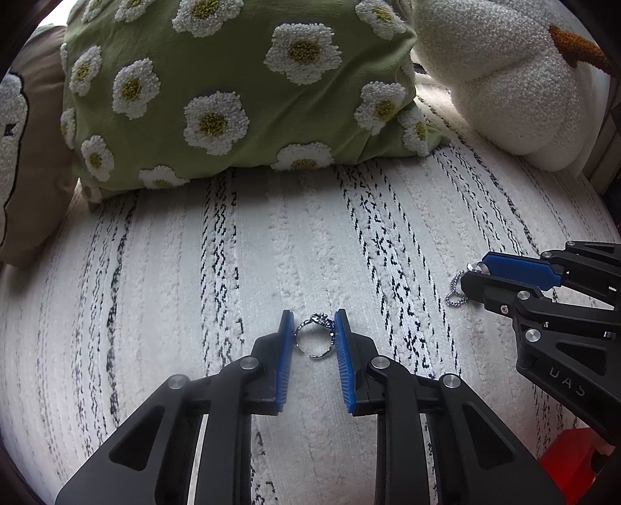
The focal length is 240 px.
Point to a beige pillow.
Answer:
[27,155]

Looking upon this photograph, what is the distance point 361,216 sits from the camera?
163mm

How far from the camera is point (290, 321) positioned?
0.380 feet

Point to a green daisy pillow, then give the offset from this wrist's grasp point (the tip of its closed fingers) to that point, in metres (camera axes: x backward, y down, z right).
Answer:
(233, 97), offset (0.011, -0.136, -0.047)

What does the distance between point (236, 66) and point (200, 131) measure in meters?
0.051

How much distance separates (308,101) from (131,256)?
0.178 meters

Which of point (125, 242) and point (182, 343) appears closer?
point (182, 343)

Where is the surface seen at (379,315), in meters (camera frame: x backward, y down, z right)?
(-0.131, 0.033, 0.040)

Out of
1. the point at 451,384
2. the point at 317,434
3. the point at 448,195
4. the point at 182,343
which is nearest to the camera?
the point at 451,384

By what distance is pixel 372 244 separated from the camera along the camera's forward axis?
0.498ft

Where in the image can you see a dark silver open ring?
[313,337]

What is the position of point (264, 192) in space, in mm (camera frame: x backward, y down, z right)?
(-177, -50, -35)

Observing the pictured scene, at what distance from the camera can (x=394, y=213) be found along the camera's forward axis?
164 millimetres

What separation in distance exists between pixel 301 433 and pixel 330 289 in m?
0.085

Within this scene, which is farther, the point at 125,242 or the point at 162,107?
the point at 125,242

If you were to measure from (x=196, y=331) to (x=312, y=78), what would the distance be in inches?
6.80

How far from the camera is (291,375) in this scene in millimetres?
117

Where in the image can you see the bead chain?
[456, 291]

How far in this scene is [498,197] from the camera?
0.172m

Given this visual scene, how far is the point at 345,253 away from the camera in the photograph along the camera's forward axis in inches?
5.91

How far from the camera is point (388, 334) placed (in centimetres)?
12.5

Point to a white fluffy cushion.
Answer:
(505,78)
